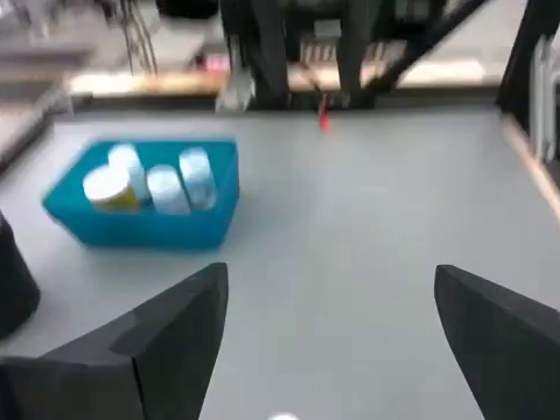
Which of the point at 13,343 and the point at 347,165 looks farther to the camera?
the point at 347,165

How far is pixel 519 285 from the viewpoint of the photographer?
0.342 meters

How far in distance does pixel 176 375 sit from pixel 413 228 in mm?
371

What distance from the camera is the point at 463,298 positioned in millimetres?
88

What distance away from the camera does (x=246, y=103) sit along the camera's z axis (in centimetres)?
60.7

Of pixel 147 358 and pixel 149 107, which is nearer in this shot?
pixel 147 358

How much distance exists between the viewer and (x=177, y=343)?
2.90 inches

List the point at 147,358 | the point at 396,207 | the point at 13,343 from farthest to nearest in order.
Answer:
the point at 396,207
the point at 13,343
the point at 147,358

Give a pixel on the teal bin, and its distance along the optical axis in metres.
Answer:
(155, 228), 0.381 metres

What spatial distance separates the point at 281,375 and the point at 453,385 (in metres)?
0.135

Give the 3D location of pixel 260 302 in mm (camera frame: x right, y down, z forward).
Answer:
(-18, 88, 357)

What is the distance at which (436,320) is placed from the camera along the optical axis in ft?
1.071

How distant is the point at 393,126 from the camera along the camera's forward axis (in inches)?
21.55

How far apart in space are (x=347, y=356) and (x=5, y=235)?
0.304 m

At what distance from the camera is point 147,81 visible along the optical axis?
0.705m

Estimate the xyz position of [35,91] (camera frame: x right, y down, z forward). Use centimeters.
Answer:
(-172.4, -83.7, 274.1)

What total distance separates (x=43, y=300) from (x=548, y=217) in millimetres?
537

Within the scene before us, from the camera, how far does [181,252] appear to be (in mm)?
412
